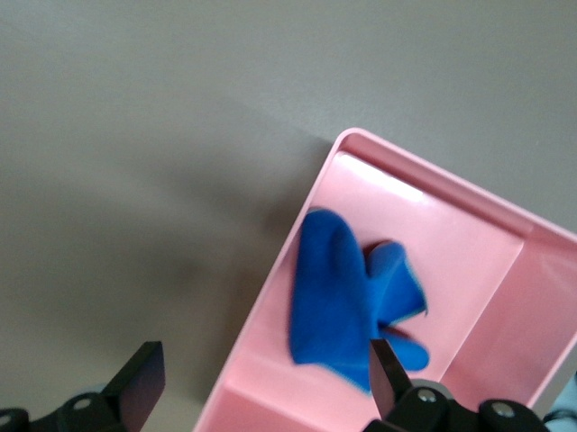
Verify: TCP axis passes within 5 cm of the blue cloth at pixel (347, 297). no
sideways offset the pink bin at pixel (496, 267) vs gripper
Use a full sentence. The arm's lateral step to align the jaws with the pink bin is 22.9 cm to the right.
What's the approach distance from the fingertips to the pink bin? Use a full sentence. The fingertips would come level with the pink bin after a forward move of 19.7 cm.
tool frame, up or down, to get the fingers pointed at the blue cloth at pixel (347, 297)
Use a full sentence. For pointing at the blue cloth at pixel (347, 297), the required vertical shift in the tool frame is down.
